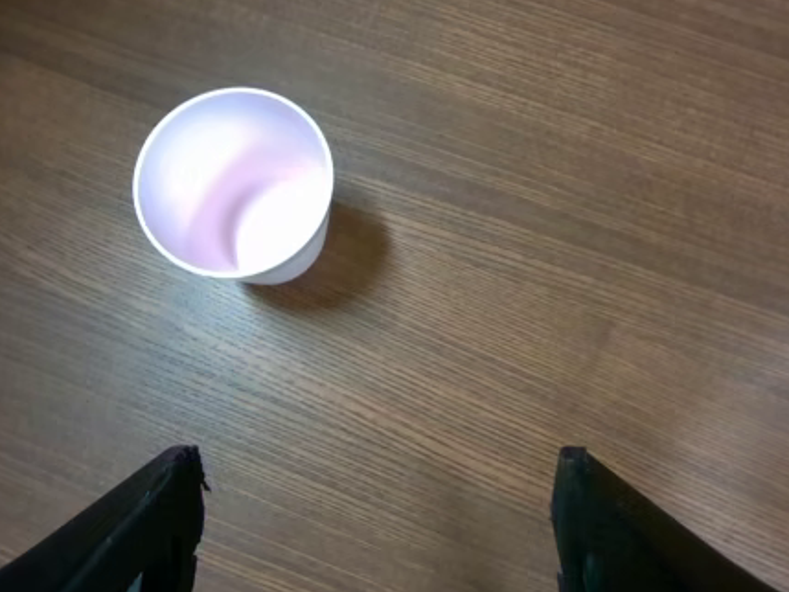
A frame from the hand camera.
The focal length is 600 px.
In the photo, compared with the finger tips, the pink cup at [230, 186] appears higher.
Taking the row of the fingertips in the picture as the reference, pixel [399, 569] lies below it.
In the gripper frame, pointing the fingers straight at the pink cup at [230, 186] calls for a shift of 3.0 in left and 1.0 in down.
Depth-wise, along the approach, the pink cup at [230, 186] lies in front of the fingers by 8.5 in.
